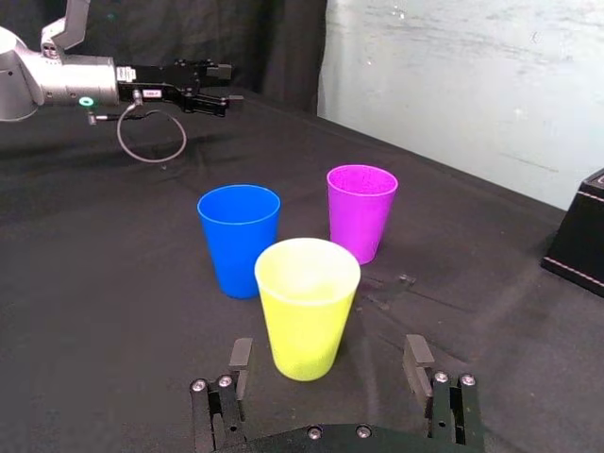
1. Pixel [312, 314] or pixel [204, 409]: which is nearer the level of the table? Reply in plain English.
Pixel [312, 314] is lower.
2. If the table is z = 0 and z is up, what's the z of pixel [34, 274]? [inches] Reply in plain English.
It's 0.0 in up.
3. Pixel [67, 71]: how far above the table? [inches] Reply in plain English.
It's 5.4 in up.
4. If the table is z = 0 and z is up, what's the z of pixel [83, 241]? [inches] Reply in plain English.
It's 0.0 in up.
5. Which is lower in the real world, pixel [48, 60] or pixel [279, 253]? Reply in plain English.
Pixel [279, 253] is lower.
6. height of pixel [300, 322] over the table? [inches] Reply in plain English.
Its height is 2.7 in.
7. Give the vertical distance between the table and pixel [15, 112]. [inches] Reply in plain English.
Its height is 3.8 in.
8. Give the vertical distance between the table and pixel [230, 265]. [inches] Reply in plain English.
Its height is 1.6 in.
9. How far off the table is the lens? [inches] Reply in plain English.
The camera is at 8.9 in.
